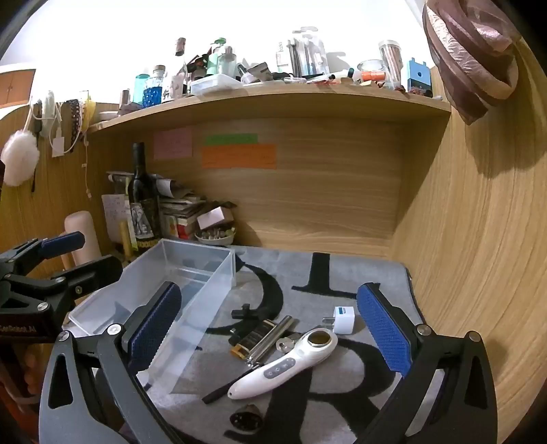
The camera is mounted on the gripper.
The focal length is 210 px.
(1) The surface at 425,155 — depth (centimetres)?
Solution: 30.4 cm, roughly.
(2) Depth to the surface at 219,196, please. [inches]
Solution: Estimated at 22.4 in.
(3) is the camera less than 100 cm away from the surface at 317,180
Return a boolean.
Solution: True
